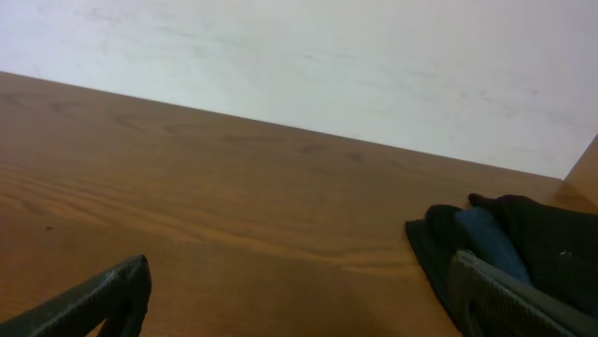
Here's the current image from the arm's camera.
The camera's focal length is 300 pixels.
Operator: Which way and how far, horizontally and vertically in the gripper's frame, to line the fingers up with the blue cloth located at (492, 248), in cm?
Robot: 22.7 right, 15.9 down
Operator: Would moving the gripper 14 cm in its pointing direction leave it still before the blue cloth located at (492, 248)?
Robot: yes
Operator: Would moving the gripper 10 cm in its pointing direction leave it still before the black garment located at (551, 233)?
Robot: yes
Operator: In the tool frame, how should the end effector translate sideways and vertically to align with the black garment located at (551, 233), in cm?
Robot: 31.5 right, 15.8 down
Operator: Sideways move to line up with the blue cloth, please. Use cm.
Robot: 22.7 right
